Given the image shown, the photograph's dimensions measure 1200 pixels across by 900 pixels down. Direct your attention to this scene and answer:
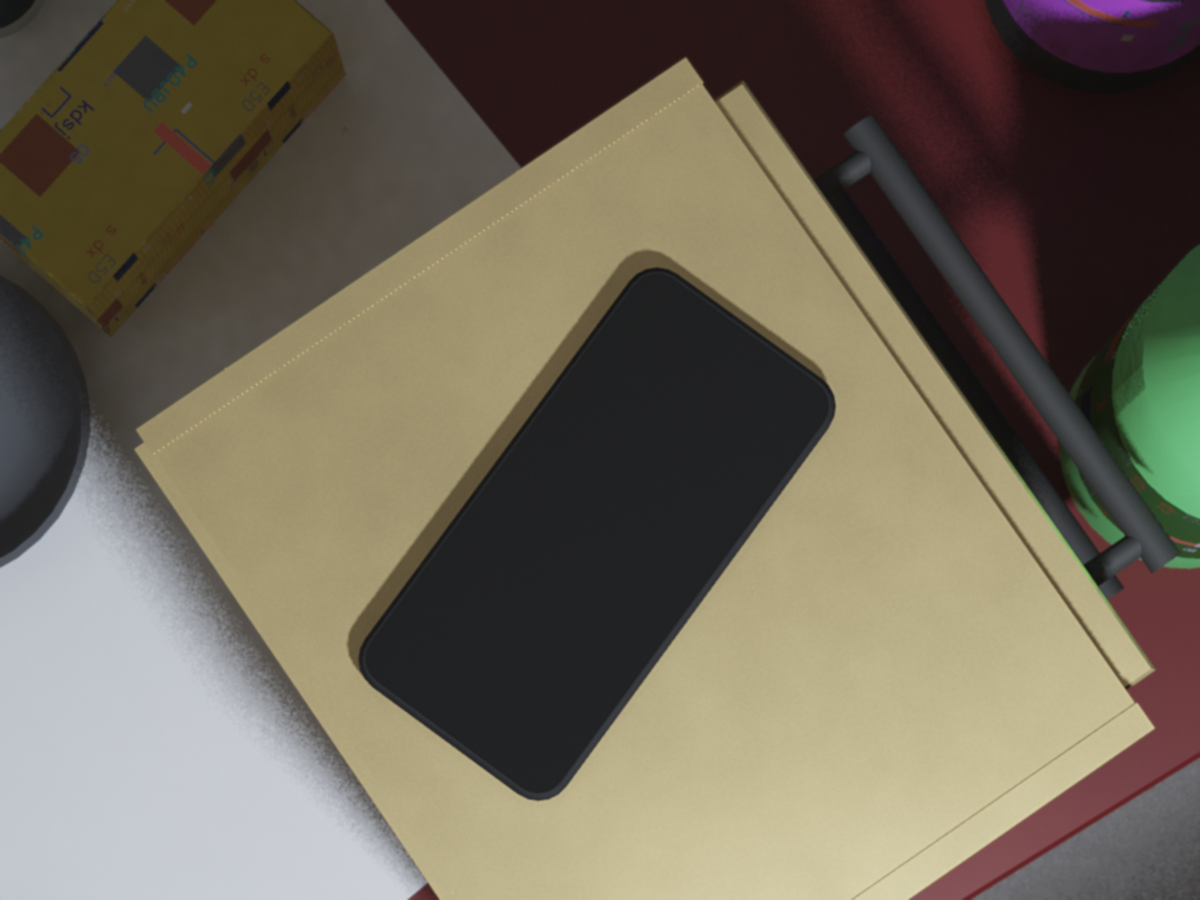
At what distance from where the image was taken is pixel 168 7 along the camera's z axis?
146.2 centimetres

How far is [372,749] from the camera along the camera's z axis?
122.2cm

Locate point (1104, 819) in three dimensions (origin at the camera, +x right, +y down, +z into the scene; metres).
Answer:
(0.254, 0.186, 2.169)

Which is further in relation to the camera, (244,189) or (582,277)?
(244,189)

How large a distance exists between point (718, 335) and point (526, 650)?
4.13 inches

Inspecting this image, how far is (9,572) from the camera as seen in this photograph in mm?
1516

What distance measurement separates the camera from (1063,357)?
1.53 m

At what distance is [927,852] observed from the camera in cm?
121.9

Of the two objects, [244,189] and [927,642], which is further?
[244,189]

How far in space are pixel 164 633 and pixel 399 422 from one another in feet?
1.00

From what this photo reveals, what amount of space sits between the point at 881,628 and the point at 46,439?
1.312 ft

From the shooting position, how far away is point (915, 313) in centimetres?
144.6

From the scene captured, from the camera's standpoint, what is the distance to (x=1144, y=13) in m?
1.40

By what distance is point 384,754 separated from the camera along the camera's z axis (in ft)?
4.01

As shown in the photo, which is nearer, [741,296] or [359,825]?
[741,296]

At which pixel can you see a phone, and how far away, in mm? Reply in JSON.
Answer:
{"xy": [597, 534], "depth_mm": 1220}

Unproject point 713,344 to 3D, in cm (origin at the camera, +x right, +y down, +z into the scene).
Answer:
(3.2, -3.0, 122.6)

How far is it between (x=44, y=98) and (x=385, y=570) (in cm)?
30.5
